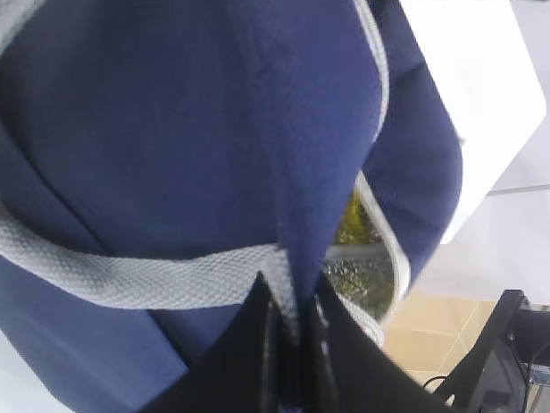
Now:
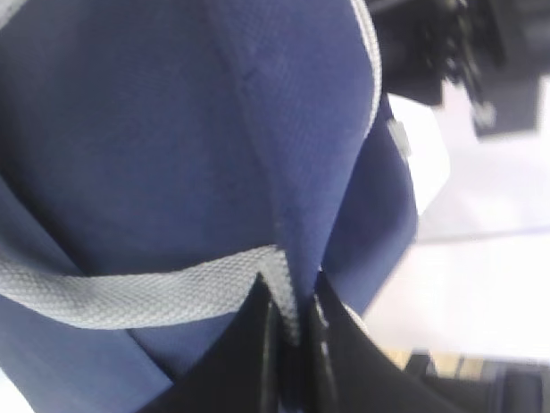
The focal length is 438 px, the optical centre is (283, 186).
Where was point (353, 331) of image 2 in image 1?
on the gripper
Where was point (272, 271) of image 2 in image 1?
moved
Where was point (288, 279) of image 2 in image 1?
moved
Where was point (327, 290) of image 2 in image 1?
on the gripper
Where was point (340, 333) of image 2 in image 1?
on the gripper
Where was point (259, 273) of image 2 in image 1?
moved
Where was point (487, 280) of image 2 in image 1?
out of view
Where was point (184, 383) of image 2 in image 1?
on the gripper
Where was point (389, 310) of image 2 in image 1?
[473, 241]
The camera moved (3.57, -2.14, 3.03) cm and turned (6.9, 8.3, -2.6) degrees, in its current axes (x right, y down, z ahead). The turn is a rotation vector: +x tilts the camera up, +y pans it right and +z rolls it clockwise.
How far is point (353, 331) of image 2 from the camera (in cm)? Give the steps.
Same point in image 1: it moves with the camera, so can't triangulate
Estimated depth ≈ 8.6 cm
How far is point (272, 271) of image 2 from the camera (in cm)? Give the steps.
Same point in image 1: it moved, so can't triangulate
Estimated depth ≈ 10.5 cm
